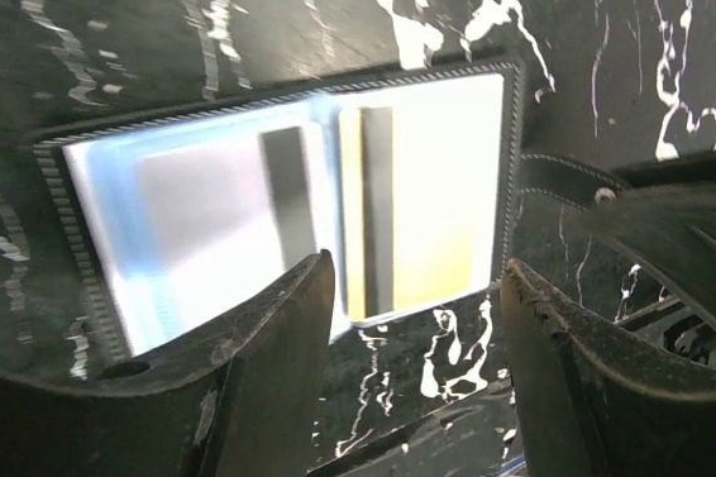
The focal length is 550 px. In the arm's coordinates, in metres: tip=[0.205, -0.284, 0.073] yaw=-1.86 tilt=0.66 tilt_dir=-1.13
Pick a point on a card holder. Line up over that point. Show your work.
Card holder: at (358, 167)
Spot straight below the gripper: (343, 196)
Offset right in the picture ≈ 0.005 m
Offset up in the picture ≈ 0.010 m
Picture right, in the arm's axes = (cos(yaw), sin(yaw)) = (cos(-1.86), sin(-1.86)) = (-0.285, -0.958)
Picture up, in the arm's axes = (-sin(yaw), cos(yaw)) = (0.958, -0.285)
Move = offset right * picture right + offset up * picture up = 0.005 * (-0.285, -0.958) + 0.010 * (0.958, -0.285) = (0.008, -0.008) m
Goal = tip + move = (0.205, -0.284) + (0.008, -0.008) = (0.213, -0.292) m
Distance to move = sqrt(0.008^2 + (-0.008)^2) = 0.011 m
Lined up before moving (within 0.02 m)? 0.011 < 0.02, so yes
